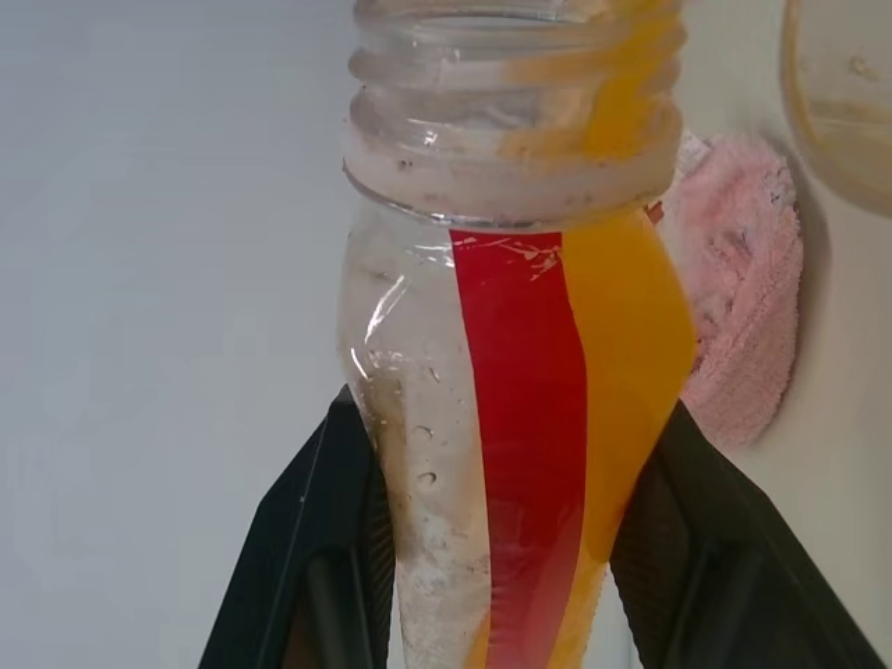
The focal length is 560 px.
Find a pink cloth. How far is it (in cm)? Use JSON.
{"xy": [739, 261], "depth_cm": 31.1}
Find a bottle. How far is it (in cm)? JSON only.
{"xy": [516, 340], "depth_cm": 6.0}
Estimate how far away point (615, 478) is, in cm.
6.7
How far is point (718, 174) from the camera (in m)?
0.339
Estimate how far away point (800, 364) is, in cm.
30.9
